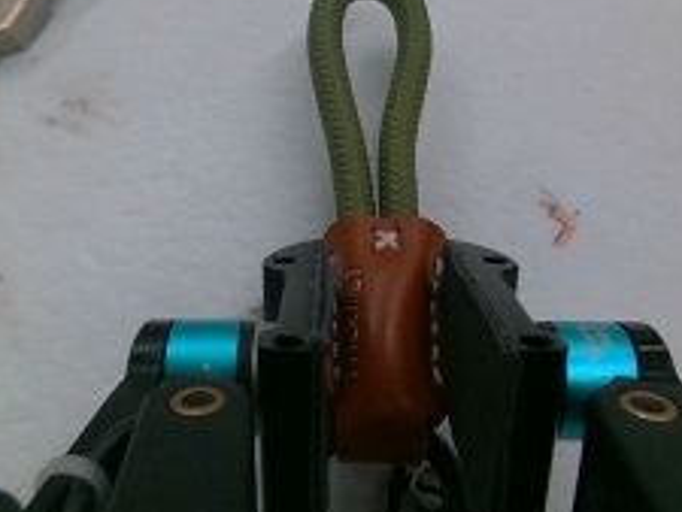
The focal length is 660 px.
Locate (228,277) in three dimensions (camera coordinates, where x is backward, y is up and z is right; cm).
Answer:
(-12.9, -0.4, -2.2)

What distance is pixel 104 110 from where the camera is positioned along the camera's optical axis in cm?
14.7

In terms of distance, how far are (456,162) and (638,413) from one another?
81 mm

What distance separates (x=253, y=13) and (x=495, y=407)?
0.397ft

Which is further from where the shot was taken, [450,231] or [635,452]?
[450,231]

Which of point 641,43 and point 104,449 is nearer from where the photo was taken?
point 104,449

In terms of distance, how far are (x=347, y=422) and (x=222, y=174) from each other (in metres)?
0.071

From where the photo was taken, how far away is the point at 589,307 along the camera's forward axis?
0.415ft

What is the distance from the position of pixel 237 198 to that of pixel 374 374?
6.2 centimetres

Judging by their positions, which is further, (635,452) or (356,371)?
(356,371)

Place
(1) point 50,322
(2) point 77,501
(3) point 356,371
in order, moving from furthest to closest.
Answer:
(1) point 50,322 > (3) point 356,371 > (2) point 77,501

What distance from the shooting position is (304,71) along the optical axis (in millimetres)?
152

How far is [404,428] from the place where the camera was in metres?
0.086

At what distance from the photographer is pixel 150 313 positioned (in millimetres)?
125

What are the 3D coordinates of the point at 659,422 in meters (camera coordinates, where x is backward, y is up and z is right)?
(-0.068, -0.017, 0.032)

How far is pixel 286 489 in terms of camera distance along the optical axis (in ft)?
0.255

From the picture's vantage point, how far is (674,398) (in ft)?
0.237

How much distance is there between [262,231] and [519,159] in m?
0.057

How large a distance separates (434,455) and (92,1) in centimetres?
13.8

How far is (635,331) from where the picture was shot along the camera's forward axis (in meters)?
0.083

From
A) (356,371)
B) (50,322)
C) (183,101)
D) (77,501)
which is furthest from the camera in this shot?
(183,101)

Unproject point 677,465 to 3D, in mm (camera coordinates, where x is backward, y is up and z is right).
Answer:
(-61, -19, 31)

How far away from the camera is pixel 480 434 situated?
0.261 ft
